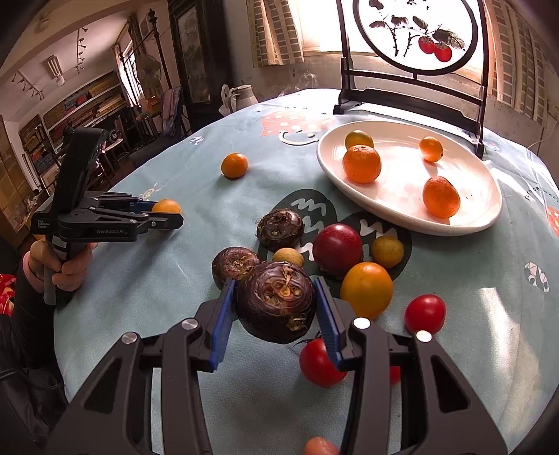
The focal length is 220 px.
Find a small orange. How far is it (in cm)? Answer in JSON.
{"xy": [236, 163], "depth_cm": 28.0}
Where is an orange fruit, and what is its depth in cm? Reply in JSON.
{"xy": [441, 198], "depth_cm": 15.7}
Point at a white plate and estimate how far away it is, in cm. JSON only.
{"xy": [394, 198], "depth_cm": 20.5}
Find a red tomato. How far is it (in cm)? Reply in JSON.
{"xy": [315, 364], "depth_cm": 10.2}
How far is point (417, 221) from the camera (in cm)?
14.3
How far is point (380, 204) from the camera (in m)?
0.160
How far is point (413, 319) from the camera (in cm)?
11.1
